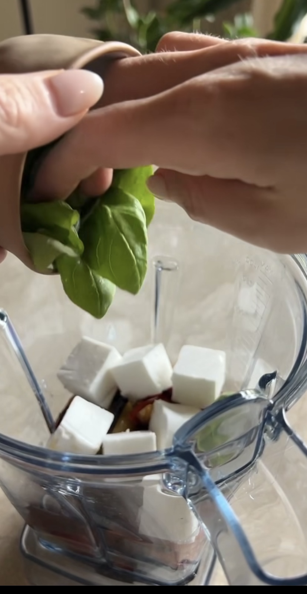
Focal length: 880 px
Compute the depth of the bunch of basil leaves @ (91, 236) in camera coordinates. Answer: 39.8 cm
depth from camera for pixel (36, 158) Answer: 38.2 cm
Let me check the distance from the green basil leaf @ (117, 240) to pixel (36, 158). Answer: 5.0 cm
